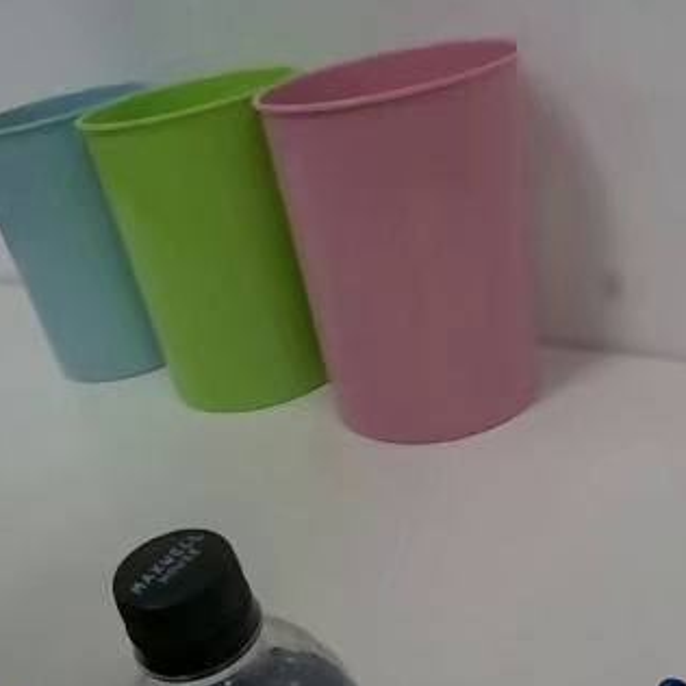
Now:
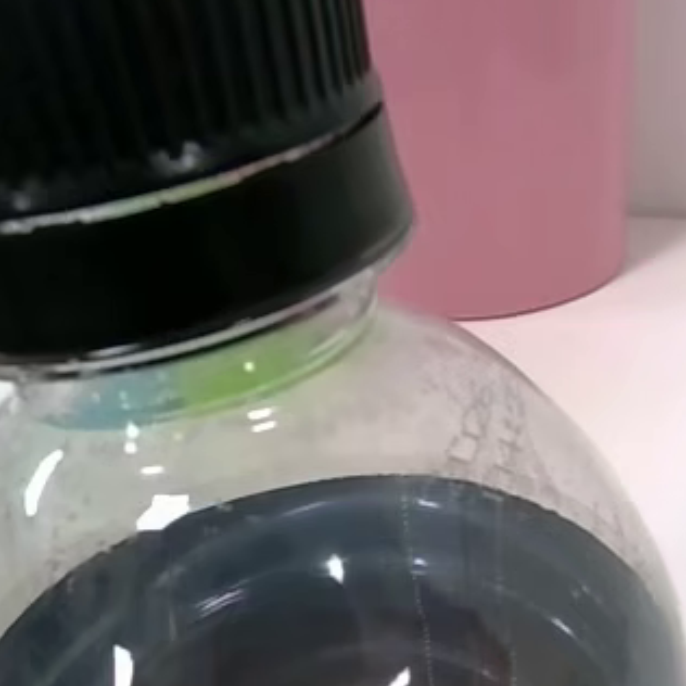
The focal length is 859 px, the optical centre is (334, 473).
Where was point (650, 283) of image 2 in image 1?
[550, 412]
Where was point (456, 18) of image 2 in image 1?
[393, 250]
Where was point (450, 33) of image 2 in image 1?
[389, 259]
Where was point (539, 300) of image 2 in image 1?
[466, 429]
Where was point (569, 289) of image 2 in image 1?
[489, 420]
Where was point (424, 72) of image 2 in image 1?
[373, 282]
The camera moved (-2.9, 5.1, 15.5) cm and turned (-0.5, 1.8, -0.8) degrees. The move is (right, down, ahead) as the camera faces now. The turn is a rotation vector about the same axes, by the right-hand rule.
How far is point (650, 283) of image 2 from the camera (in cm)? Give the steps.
Same point in image 1: (550, 412)
Lens distortion: small
Corrected for the turn = (550, 412) rotated by (0.5, -1.8, 0.8) degrees = (523, 408)
Disparity in x = 523 - 650 = -127 px
Pixels from centre = 523 - 334 = 189 px
Depth = (focal length × move right - pixels from centre × move ahead) / disparity = (859 × (-2.9) - 189 × 15.5) / (-127) = (-2491.1 - 2929.5) / (-127) = -5420.6 / (-127) = 42.7 cm
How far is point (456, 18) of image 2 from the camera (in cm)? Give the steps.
Same point in image 1: (393, 250)
Lens distortion: small
Corrected for the turn = (393, 250) rotated by (0.5, -1.8, 0.8) degrees = (369, 243)
Disparity in y = 243 - 18 = 225 px
Pixels from centre = 243 - 473 = -230 px
Depth = (focal length × move down - pixels from centre × move ahead) / disparity = (859 × 5.1 - (-230) × 15.5) / 225 = (4380.9 - (-3565)) / 225 = 7945.9 / 225 = 35.3 cm
